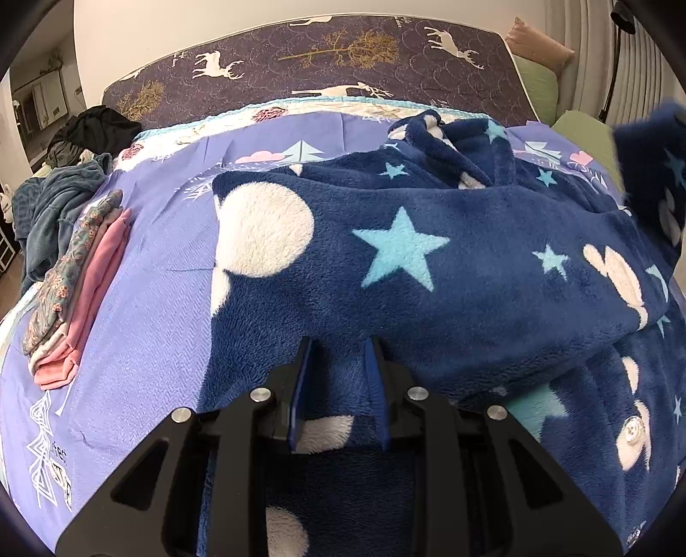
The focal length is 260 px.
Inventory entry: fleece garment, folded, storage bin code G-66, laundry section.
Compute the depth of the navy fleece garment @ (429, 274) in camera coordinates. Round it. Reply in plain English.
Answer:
The navy fleece garment @ (429, 274) sits about 0.12 metres away.
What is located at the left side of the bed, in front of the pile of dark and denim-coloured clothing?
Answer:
It is a stack of folded fabric items, including pink and floral-patterned pieces.
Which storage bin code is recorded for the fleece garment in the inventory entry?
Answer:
The recorded storage bin code is G-66.
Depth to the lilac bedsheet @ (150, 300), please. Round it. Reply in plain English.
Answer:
It's 0.16 metres away.
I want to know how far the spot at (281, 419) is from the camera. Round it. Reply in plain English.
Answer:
Looks like 0.07 metres.
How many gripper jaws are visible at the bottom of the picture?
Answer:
Two jaws.
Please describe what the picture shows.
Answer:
The picture shows a black two-jaw gripper over a bed, where a dark blue fleece garment with stars and white shapes lies on a lavender cover beside folded clothes.
